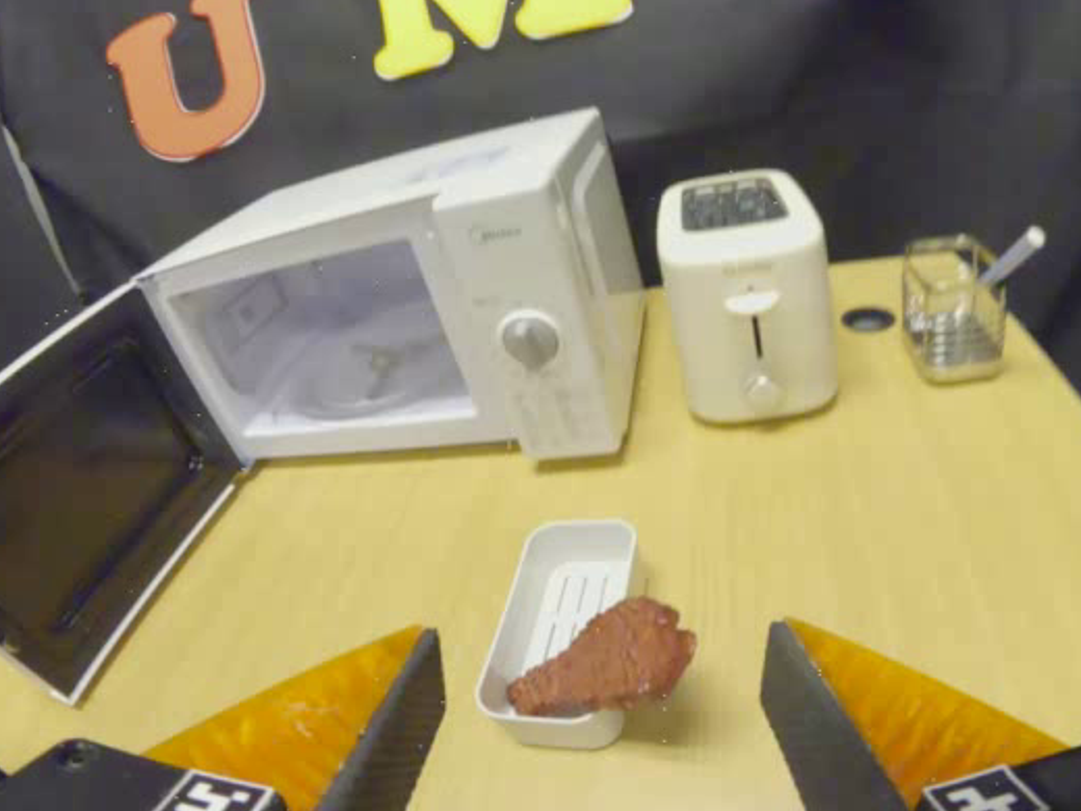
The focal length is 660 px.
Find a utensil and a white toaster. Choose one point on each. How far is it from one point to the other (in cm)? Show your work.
Utensil: pixel (1017, 258), depth ≈ 39.5 cm
White toaster: pixel (743, 290), depth ≈ 45.3 cm
Difference in the image plane ≈ 20.3 cm
Depth difference = 45.3 - 39.5 = 5.8 cm
Straight-line distance = √(difference in the image plane² + depth difference²) = √(20.3² + 5.8²) = 21.1 cm
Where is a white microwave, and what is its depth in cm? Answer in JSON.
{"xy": [541, 217], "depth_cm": 40.3}
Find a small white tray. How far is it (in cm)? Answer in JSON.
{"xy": [549, 608], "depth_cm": 38.0}
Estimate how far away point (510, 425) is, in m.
0.535
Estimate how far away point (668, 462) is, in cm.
50.2
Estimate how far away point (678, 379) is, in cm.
60.6
